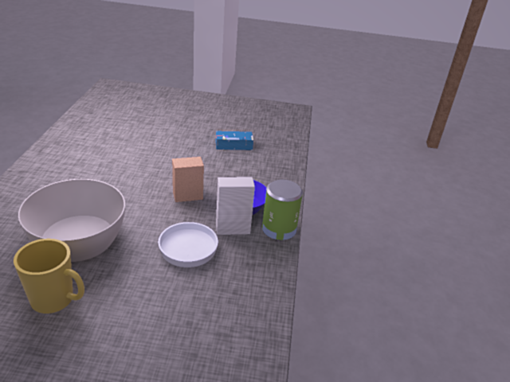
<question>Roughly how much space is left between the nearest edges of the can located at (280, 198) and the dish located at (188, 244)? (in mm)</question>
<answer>About 105mm.</answer>
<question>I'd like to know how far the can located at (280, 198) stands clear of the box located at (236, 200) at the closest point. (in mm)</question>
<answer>About 27mm.</answer>
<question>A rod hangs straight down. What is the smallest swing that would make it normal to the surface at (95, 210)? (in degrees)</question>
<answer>About 61 deg.</answer>
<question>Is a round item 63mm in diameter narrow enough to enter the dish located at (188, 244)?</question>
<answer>Yep.</answer>
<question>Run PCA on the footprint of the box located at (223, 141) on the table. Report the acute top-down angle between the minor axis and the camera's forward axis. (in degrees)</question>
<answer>About 6 deg.</answer>
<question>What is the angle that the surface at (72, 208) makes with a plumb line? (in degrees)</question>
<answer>About 27 deg.</answer>
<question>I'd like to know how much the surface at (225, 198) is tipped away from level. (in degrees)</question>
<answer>About 90 deg.</answer>
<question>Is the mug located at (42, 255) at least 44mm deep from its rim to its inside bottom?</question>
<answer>Yep.</answer>
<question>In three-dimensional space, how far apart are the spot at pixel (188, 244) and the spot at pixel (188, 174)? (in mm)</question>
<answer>About 167mm.</answer>
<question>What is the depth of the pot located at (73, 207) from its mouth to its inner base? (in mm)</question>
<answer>About 75mm.</answer>
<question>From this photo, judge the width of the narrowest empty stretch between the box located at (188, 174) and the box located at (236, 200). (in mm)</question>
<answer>About 94mm.</answer>
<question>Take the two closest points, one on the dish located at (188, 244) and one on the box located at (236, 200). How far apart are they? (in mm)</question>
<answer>About 12mm.</answer>
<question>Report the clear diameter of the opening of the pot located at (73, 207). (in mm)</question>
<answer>About 189mm.</answer>
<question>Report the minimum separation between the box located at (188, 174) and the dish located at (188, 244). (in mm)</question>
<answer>About 97mm.</answer>
